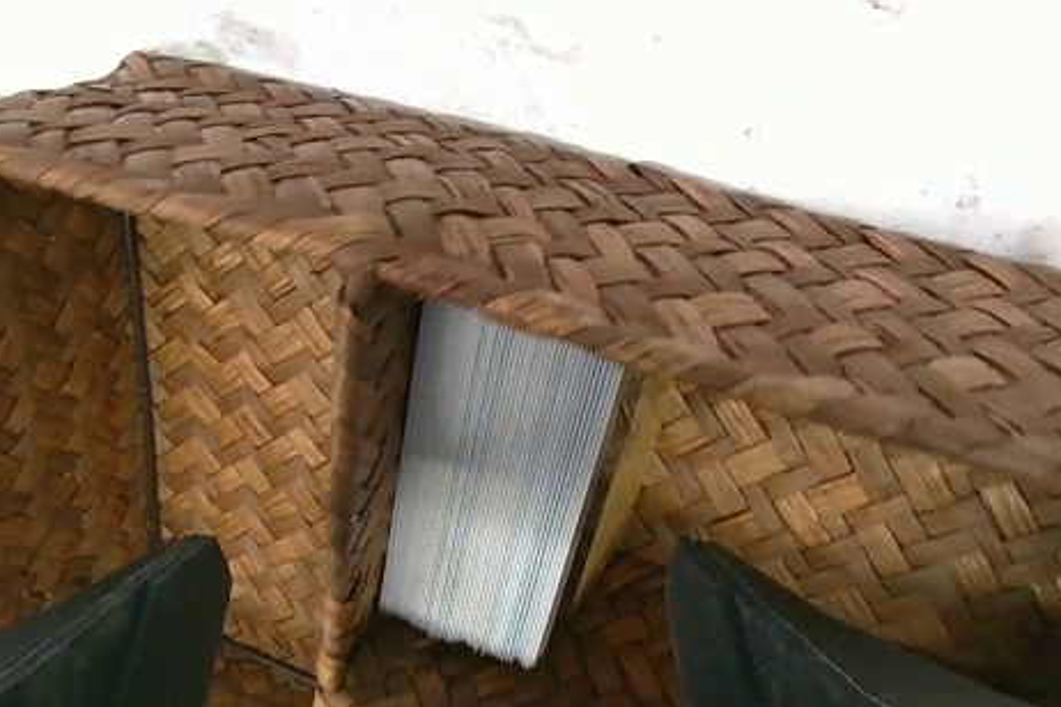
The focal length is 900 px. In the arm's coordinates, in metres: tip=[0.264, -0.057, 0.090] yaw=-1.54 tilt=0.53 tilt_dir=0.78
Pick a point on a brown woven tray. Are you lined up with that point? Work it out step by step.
Brown woven tray: pixel (143, 281)
Going straight down, the gripper lands at: (491, 498)
Error right in the image ≈ -0.122 m
Error up in the image ≈ 0.012 m
Image right, in the arm's axes = (cos(yaw), sin(yaw)) = (cos(-1.54), sin(-1.54)) = (0.031, -1.000)
Image up, in the arm's axes = (-sin(yaw), cos(yaw)) = (1.000, 0.031)
Move = error right × image right + error up × image up = -0.122 × (0.031, -1.000) + 0.012 × (1.000, 0.031) = (0.008, 0.122) m
Goal = tip + move = (0.264, -0.057) + (0.008, 0.122) = (0.272, 0.065) m
Length of the move = √(0.008² + 0.122²) = 0.122 m
Lined up (within 0.02 m)? 0.122 ≥ 0.02, so no
